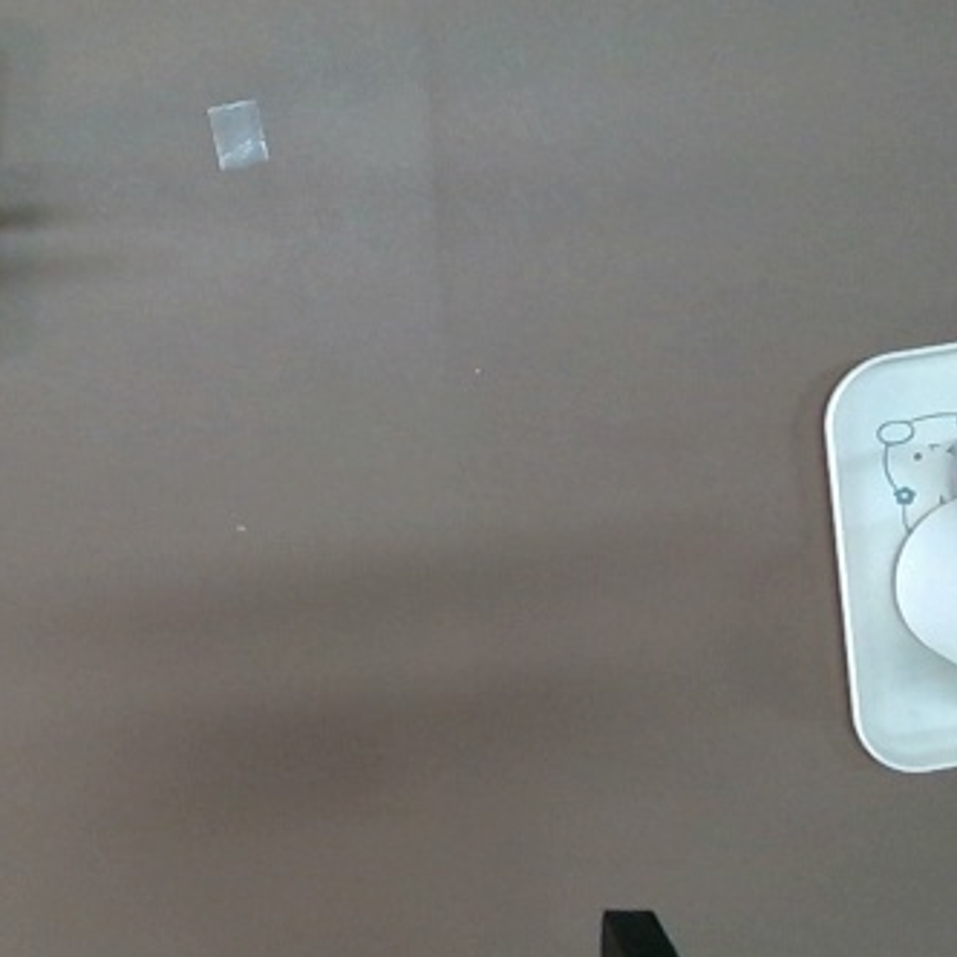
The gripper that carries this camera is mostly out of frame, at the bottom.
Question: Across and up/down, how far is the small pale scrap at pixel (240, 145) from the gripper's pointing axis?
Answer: 4.3 cm left, 20.9 cm up

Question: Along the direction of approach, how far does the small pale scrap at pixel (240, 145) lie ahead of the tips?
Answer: ~39.4 cm

